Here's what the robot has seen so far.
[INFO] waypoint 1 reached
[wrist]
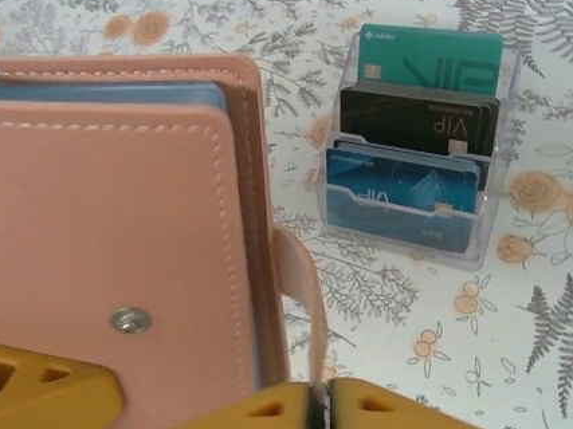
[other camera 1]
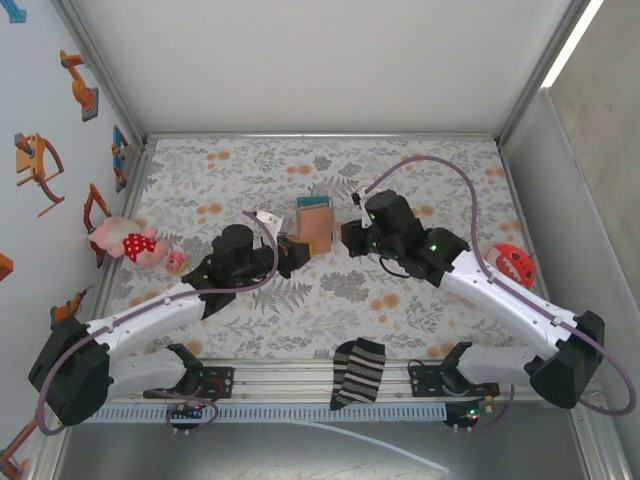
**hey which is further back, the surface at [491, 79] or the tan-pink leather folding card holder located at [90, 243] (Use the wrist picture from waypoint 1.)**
The surface at [491, 79].

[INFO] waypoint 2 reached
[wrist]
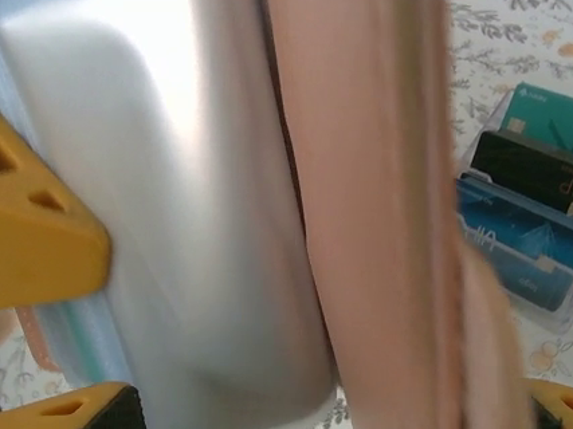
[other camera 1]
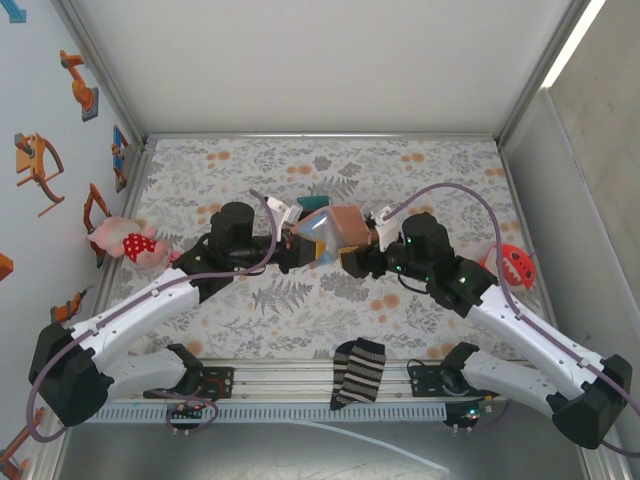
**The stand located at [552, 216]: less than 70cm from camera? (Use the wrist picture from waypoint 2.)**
Yes.

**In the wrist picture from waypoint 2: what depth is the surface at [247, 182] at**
9.2cm.

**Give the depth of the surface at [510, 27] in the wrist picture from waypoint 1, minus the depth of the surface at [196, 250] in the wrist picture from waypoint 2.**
26.9cm.

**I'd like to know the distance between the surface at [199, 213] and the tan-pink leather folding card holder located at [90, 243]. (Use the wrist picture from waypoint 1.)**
2.6cm.

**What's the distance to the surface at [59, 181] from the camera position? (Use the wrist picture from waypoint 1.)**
10.8cm.

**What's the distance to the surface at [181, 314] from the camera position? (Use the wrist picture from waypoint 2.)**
10.2cm.

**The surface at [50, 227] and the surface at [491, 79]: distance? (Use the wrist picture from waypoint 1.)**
25.9cm.

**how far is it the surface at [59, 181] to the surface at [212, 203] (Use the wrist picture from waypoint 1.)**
3.1cm.

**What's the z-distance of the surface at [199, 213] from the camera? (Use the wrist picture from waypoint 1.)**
10.8cm.

